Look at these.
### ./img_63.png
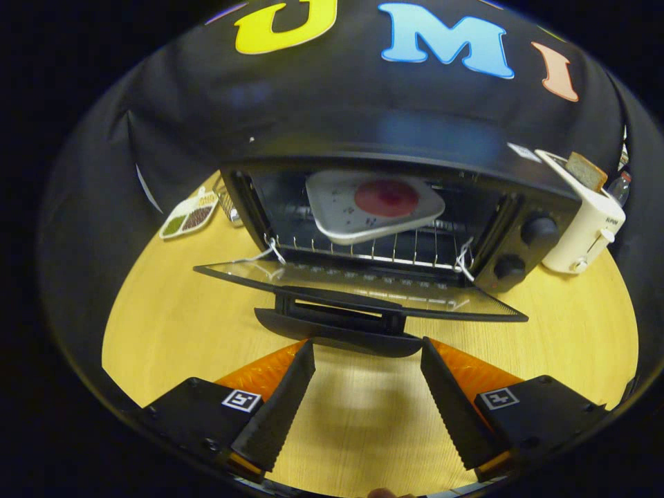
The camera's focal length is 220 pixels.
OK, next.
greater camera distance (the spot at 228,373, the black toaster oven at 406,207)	the black toaster oven at 406,207
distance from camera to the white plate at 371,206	26 cm
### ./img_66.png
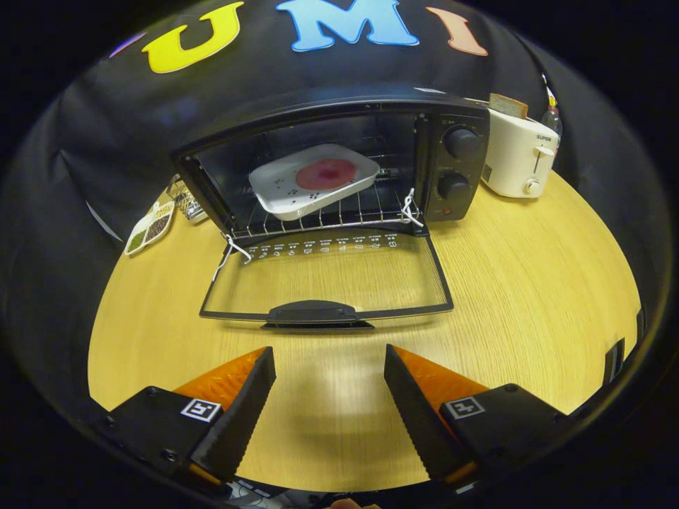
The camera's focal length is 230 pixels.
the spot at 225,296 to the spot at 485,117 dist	36 cm
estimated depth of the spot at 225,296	26 cm
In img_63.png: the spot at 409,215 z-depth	23 cm
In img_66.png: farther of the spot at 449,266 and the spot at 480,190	the spot at 480,190
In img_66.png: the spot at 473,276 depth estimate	22 cm
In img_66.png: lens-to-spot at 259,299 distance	25 cm
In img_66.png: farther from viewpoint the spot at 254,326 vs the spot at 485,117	the spot at 254,326
